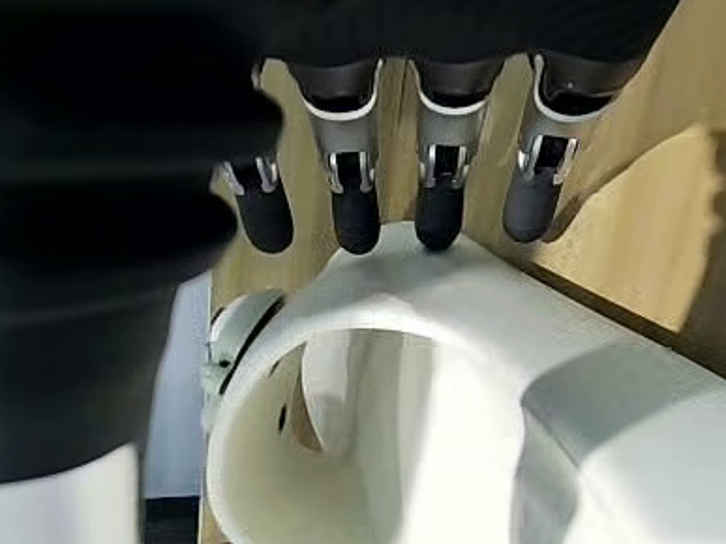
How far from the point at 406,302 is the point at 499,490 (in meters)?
0.048

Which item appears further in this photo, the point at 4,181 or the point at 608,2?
the point at 608,2

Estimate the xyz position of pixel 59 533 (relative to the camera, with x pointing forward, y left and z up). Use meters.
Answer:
(0.064, 0.033, -0.029)

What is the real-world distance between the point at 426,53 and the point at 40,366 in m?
0.058

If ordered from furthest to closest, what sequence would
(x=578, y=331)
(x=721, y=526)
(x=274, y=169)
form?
(x=274, y=169) → (x=578, y=331) → (x=721, y=526)

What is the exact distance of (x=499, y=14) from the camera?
0.073m

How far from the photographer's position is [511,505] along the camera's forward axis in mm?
122

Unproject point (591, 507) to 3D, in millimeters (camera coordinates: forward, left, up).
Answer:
(83, -34, -35)

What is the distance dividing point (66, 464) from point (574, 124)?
98 mm

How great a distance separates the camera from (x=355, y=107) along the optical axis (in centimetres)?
12.4

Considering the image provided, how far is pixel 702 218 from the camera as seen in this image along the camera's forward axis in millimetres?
114

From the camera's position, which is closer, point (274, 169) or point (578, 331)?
point (578, 331)

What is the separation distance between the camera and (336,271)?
159 millimetres

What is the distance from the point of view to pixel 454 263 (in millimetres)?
148

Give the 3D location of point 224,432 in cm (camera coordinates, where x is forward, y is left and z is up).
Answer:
(15.7, 3.7, -4.3)

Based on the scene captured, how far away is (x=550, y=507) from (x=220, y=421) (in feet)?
0.288

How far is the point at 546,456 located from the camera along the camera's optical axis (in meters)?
0.094

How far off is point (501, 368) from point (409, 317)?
0.024 metres

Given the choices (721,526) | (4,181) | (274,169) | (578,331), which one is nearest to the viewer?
(4,181)

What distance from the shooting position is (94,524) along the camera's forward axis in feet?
0.219

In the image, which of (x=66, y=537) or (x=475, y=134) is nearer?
(x=66, y=537)

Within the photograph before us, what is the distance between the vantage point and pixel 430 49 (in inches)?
3.08

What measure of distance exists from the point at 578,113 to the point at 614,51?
0.029 metres
